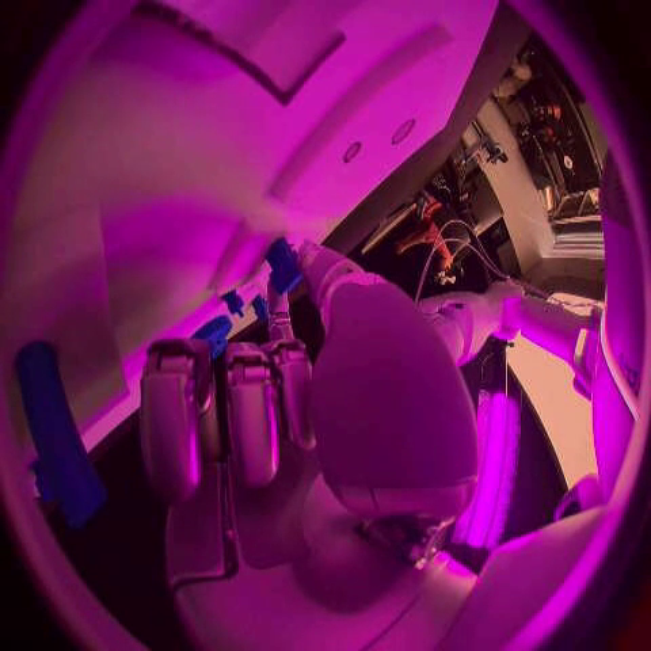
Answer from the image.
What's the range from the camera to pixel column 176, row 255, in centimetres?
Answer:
6.3
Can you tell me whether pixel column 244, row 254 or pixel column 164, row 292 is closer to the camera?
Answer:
pixel column 164, row 292
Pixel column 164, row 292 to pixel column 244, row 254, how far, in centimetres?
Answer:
5.2
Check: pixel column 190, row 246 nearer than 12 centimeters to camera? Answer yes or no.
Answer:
Yes.
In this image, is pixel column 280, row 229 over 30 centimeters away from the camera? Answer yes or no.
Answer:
No.
